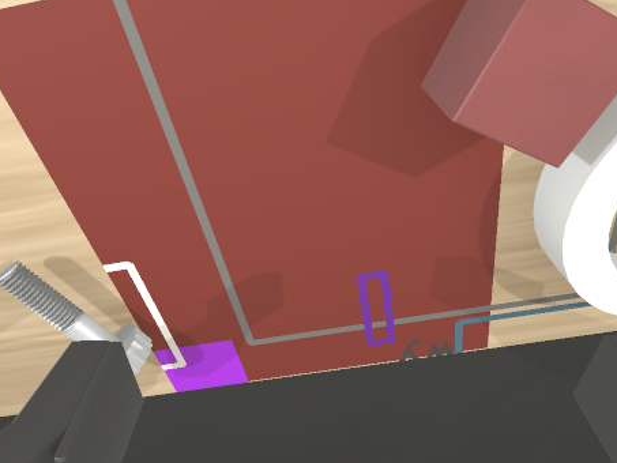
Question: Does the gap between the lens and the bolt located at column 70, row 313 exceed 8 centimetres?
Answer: yep

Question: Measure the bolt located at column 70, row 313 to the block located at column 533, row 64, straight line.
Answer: 19.1 centimetres

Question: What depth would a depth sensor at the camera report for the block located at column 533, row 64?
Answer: 10.8 centimetres

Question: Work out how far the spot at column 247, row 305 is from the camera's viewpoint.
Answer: 20.3 centimetres

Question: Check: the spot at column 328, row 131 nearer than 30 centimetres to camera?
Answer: yep

